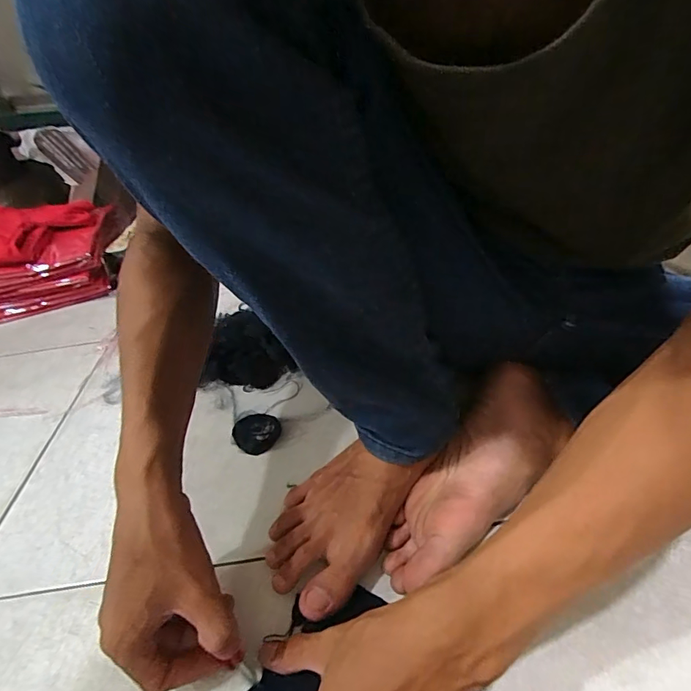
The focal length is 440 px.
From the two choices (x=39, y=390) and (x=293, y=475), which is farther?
(x=39, y=390)

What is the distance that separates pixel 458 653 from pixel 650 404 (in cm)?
17.0

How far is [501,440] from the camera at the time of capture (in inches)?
14.45

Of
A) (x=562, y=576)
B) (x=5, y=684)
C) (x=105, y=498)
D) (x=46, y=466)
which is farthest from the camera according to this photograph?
(x=46, y=466)

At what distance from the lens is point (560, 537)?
0.761 ft

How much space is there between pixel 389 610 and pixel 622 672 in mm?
161

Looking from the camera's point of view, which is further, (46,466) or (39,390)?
(39,390)

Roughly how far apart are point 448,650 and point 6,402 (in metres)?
0.61

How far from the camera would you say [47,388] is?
594 mm

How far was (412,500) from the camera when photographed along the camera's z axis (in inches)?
14.19

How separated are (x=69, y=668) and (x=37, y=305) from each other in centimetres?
63.5

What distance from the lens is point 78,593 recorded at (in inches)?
14.10

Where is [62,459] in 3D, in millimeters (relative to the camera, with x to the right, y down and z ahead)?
(-309, 125, 480)

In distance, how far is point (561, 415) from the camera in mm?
376

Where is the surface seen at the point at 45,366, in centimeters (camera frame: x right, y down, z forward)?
(-44.0, 3.0, 64.3)

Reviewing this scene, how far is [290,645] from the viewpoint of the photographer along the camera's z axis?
0.29m

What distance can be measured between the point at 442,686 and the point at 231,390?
1.264 feet

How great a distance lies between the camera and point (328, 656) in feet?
0.89

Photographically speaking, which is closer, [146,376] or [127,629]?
[127,629]

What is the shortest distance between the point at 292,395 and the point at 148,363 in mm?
221

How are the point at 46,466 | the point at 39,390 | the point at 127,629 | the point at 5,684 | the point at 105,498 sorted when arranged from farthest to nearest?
the point at 39,390 > the point at 46,466 > the point at 105,498 > the point at 5,684 > the point at 127,629

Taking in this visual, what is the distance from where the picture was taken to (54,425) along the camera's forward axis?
0.53 m

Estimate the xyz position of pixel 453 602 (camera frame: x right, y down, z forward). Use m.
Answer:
(0.058, 0.139, 0.236)
